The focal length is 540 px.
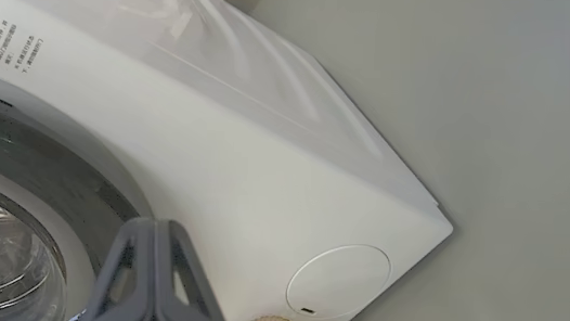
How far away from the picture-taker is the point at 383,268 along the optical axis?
556 mm

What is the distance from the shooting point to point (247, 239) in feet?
1.59

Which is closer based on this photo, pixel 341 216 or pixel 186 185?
pixel 186 185

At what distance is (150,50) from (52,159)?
105 millimetres

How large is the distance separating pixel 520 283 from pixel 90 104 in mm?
392

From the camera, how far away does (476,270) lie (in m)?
0.55

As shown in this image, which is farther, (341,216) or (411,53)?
(411,53)

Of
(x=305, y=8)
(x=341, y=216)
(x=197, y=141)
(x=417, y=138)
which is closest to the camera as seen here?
(x=197, y=141)

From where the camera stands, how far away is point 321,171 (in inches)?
18.17

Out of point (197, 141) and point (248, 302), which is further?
point (248, 302)

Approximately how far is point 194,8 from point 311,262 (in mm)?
271

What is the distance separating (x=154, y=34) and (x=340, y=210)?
0.22 meters

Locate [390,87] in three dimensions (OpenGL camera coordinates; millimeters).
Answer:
(129, 93, -729)

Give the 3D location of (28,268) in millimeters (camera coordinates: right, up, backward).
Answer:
(-237, -104, -461)

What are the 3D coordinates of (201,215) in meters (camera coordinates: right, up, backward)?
(-0.070, -0.048, -0.453)

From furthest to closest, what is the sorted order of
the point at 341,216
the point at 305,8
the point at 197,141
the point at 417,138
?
the point at 305,8 → the point at 417,138 → the point at 341,216 → the point at 197,141

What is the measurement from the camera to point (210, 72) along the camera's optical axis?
40.8cm

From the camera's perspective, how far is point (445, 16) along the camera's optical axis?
704 mm

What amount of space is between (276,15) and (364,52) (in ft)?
1.02

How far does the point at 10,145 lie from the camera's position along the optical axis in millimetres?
314

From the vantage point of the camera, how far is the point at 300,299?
1.815 ft

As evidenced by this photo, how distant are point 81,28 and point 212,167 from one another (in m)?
0.15

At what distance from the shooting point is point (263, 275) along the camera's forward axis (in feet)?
1.70
